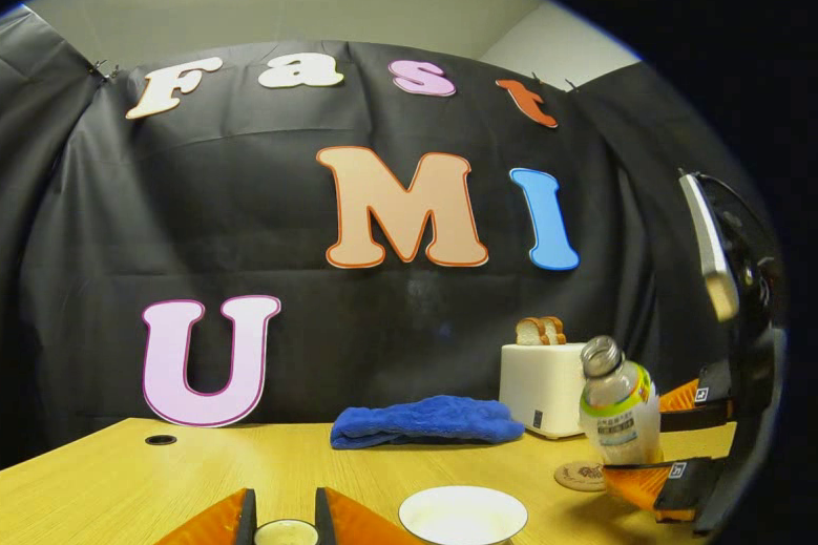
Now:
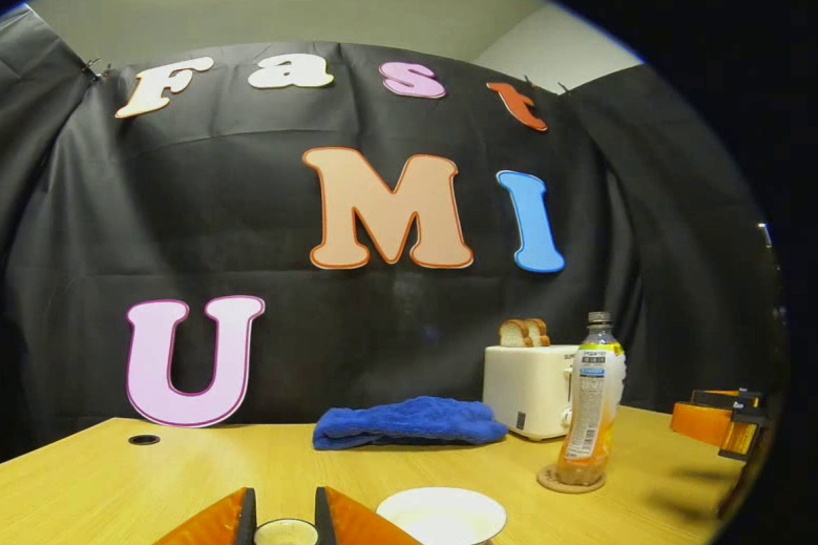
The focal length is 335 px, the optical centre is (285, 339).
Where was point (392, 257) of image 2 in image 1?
[408, 256]
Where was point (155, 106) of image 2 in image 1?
[166, 107]
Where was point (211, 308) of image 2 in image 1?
[227, 307]
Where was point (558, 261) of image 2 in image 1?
[572, 259]
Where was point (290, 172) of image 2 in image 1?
[304, 171]
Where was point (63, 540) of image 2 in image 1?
[80, 541]
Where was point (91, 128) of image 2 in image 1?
[102, 129]
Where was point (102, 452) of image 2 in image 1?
[119, 452]
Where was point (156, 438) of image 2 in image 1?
[173, 438]
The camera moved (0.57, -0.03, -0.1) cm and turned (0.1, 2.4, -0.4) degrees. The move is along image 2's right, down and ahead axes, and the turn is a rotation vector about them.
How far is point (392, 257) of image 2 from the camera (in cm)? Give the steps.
Match in image 1: (408, 256)
Lens distortion: too large to triangulate
Depth by eye ≈ 64.1 cm
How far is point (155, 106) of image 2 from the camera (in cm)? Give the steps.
Match in image 1: (166, 107)
Lens distortion: too large to triangulate
Depth by eye ≈ 67.8 cm
